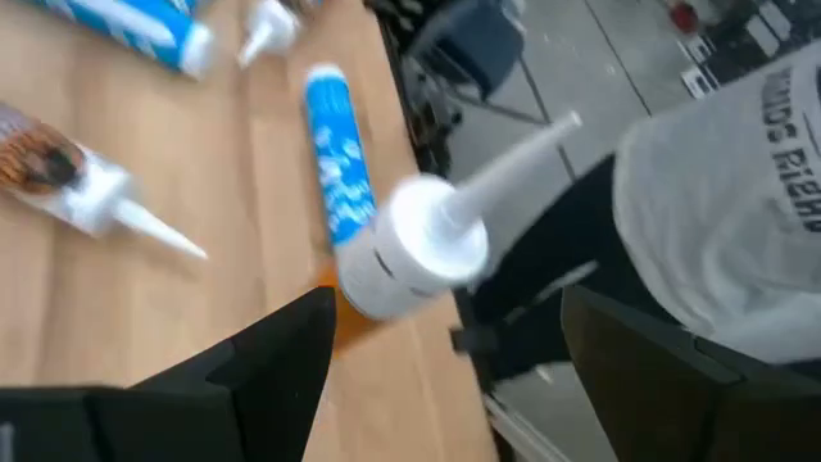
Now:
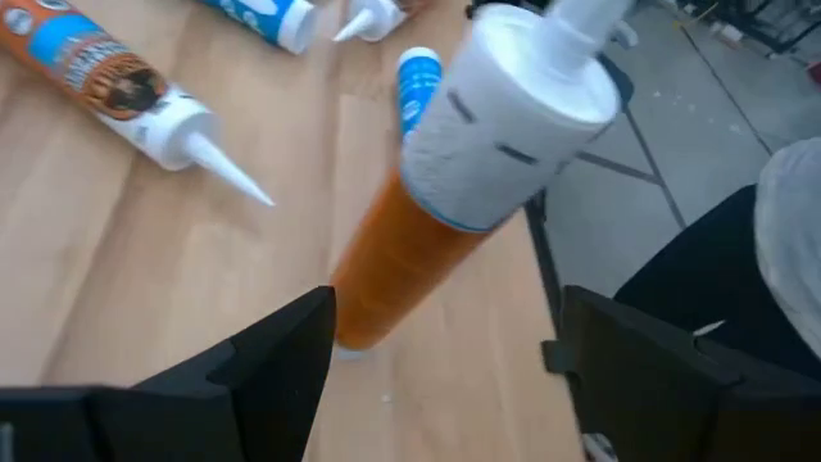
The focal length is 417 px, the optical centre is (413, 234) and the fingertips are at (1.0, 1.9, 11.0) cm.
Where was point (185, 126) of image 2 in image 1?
[110, 196]
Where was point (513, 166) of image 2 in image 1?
[420, 298]
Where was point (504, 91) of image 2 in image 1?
[412, 267]
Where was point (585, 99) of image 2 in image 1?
[463, 259]
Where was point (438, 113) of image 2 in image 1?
[366, 259]
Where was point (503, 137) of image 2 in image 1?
[412, 288]
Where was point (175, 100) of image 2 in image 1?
[97, 175]
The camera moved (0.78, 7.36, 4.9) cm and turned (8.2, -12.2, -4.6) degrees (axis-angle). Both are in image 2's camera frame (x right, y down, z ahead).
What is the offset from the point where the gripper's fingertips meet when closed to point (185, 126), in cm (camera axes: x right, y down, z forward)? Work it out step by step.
In image 1: (110, 196)
Lens distortion: small
Without the rotation = (110, 196) rotated by (-8.2, 12.2, 4.6) degrees = (231, 239)
Disparity in y = 239 - 126 = 113 px
Pixels from centre = 239 - 234 = 5 px
Depth = (focal length * move down - pixels from centre * move ahead) / disparity = (417 * 7.36 - 5 * 4.9) / 113 = (3069.12 - 24.5) / 113 = 3044.62 / 113 = 26.9 cm
Right of the camera ~ -14.9 cm
Down from the camera ~ -7.1 cm
Offset = (right, down, depth) - fingertips = (-14.9, -7.1, 26.9) - (1.0, 1.9, 11.0) = (-15.9, -9.0, 15.9) cm
Between the fingers? no
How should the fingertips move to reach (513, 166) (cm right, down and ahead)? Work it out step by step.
In image 1: (420, 298)
Lens distortion: small
Without the rotation = (420, 298) rotated by (-8.2, 12.2, 4.6) degrees = (504, 368)
Disparity in y = 368 - 166 = 202 px
Pixels from centre = 368 - 234 = 134 px
Depth = (focal length * move down - pixels from centre * move ahead) / disparity = (417 * 7.36 - 134 * 4.9) / 202 = (3069.12 - 656.6) / 202 = 2412.52 / 202 = 11.9 cm
Right of the camera = (x - centre x) * depth / focal length = (513 - 413) * 11.9 / 417 = 2.9 cm
Down from the camera = (y - centre y) * depth / focal length = (166 - 234) * 11.9 / 417 = -1.9 cm
Offset = (right, down, depth) - fingertips = (2.9, -1.9, 11.9) - (1.0, 1.9, 11.0) = (1.9, -3.8, 0.9) cm
Between the fingers? no
